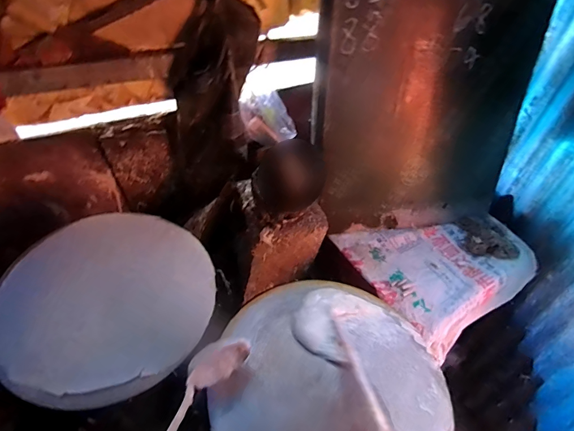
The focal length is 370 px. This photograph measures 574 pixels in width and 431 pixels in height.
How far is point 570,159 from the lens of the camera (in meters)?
0.914

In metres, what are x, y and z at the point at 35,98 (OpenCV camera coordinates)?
(-0.532, -0.248, 0.763)

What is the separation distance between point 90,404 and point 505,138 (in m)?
1.078

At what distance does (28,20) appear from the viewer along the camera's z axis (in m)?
0.621

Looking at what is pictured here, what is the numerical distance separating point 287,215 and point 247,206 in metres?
0.112

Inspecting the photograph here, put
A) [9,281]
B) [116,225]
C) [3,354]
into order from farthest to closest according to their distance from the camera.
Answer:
[116,225]
[9,281]
[3,354]

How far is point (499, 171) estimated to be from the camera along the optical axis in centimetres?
104.1

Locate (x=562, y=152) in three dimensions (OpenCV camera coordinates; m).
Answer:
(0.657, -0.150, 0.922)

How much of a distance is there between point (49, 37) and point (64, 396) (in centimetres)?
63.0

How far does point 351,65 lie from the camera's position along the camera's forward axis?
804mm

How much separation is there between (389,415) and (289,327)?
0.200 m

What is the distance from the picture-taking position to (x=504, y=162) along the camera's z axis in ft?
3.378

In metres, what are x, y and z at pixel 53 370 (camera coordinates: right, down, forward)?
(-0.350, 0.232, 0.541)

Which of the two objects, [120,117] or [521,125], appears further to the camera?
[521,125]

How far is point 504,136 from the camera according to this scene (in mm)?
988

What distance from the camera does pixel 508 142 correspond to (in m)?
1.000

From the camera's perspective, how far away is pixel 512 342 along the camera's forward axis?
1.170 meters

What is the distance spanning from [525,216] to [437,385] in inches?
25.47

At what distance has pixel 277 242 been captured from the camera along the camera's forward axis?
88.0cm

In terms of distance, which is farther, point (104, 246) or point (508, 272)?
point (508, 272)

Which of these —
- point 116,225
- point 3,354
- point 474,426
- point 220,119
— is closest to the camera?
point 3,354

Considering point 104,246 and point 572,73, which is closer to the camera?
point 104,246

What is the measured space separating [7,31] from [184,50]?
306 millimetres
